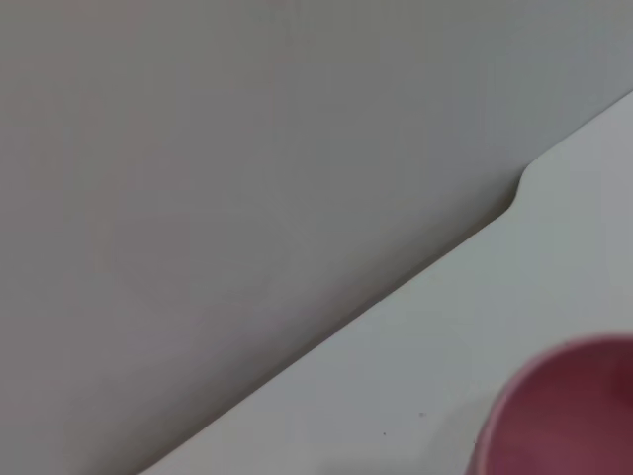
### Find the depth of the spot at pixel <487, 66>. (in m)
0.394

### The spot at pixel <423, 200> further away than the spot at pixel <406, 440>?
Yes

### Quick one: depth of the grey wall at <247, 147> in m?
0.316

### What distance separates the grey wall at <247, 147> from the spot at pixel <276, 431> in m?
0.179

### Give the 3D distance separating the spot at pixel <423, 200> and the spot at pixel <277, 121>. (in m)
0.158

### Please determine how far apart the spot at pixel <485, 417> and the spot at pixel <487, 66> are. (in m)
0.220

